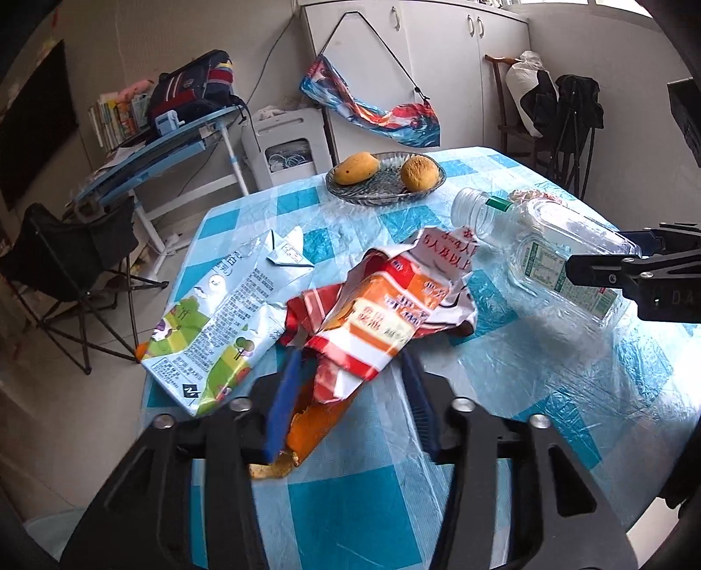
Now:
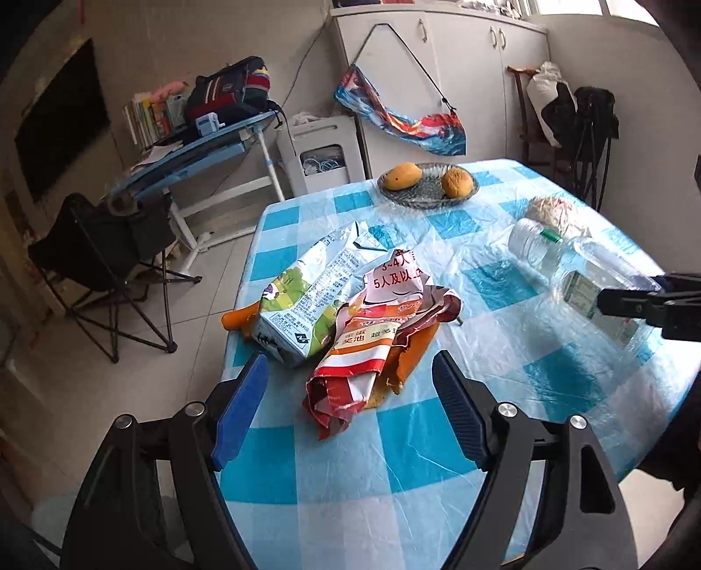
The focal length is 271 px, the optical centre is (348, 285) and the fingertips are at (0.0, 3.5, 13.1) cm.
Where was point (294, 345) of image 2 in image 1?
[179, 401]
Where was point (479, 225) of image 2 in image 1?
[445, 223]
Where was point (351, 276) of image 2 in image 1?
[263, 304]
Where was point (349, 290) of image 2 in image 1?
[258, 323]
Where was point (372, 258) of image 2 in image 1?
[292, 277]
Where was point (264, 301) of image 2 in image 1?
[151, 343]
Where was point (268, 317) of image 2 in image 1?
[150, 365]
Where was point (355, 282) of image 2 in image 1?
[269, 310]
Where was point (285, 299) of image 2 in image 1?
[178, 339]
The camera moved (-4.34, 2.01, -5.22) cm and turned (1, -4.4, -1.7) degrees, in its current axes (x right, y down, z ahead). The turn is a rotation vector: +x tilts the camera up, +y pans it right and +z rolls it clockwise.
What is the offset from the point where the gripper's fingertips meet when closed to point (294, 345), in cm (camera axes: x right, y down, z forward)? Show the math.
Match in image 1: (179, 401)
Lens distortion: too large to triangulate
Estimated depth ≈ 16.5 cm
Right of the camera ≈ -3.4 cm
Down from the camera ≈ 3.8 cm
Offset = (right, down, depth) - fingertips = (-3.4, 3.8, 16.5) - (0.0, 3.5, 13.1) = (-3.4, 0.3, 3.4) cm
Would closing now pinch that exact spot? no
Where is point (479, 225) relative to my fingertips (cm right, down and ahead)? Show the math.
Match in image 1: (445, 223)
Lens distortion: too large to triangulate
Estimated depth ≈ 29.1 cm
Right of the camera ≈ 15.6 cm
Down from the camera ≈ -7.2 cm
Offset = (right, down, depth) - fingertips = (15.6, -7.2, 29.1) - (0.0, 3.5, 13.1) = (15.6, -10.7, 16.0) cm
Would closing now pinch that exact spot? no
